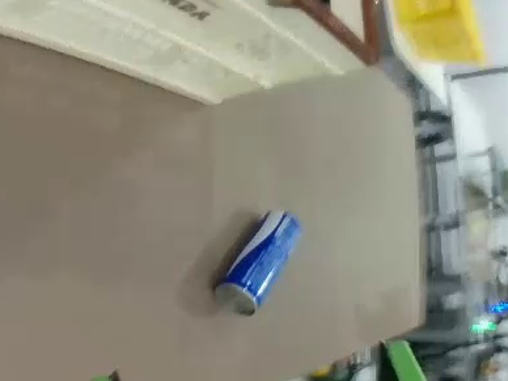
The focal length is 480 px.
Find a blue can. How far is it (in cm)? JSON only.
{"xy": [246, 284], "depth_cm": 49.7}
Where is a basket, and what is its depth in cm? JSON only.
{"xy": [434, 0], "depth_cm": 106.2}
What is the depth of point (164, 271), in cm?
46.7
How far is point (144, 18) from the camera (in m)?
0.333
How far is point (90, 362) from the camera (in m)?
0.392
